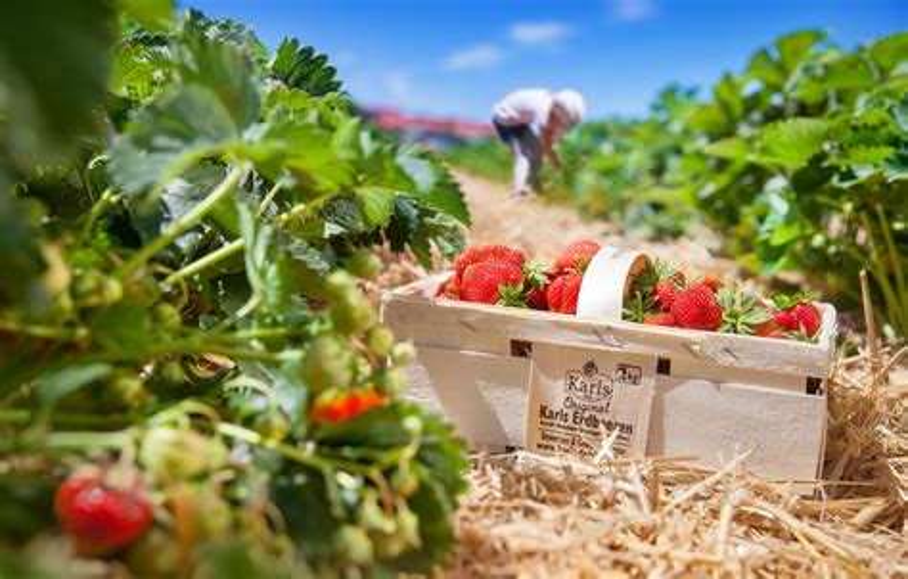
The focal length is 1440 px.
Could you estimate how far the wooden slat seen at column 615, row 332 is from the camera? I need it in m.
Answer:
0.833 metres
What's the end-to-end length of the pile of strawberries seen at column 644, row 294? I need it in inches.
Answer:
8.9 inches
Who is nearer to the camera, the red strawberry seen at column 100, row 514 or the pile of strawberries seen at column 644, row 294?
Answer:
the red strawberry
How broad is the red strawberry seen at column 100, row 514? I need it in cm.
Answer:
3.1 centimetres
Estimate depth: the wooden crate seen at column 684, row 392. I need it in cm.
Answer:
84.0 centimetres
